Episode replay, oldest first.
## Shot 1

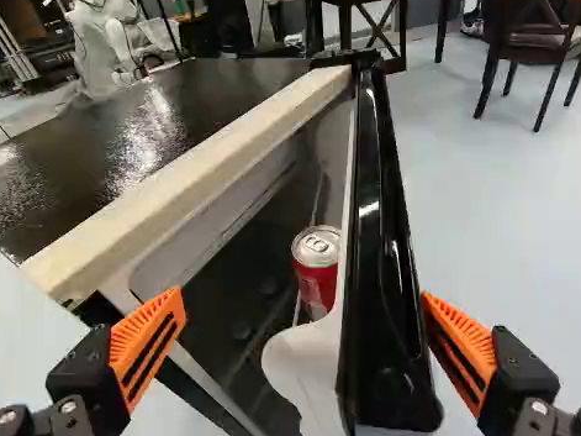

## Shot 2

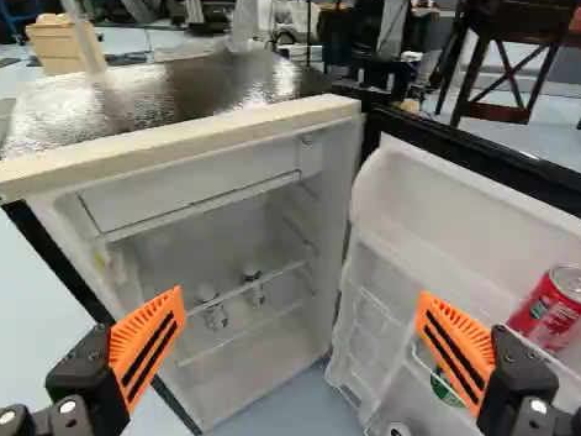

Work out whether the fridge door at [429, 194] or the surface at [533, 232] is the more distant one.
the fridge door at [429, 194]
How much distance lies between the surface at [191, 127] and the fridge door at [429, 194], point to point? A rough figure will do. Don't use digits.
thirty-one centimetres
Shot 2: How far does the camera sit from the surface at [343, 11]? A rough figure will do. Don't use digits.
two hundred sixty-two centimetres
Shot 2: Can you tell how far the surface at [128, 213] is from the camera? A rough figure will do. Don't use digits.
forty-one centimetres
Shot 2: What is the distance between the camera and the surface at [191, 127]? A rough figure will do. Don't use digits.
thirty-five centimetres
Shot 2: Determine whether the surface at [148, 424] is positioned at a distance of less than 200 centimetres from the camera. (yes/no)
yes
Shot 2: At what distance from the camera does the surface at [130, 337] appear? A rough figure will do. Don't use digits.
thirteen centimetres
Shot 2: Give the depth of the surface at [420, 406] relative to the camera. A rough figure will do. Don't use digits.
fifty-five centimetres
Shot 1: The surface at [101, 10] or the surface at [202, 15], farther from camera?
the surface at [202, 15]
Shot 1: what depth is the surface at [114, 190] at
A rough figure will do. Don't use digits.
twenty-six centimetres
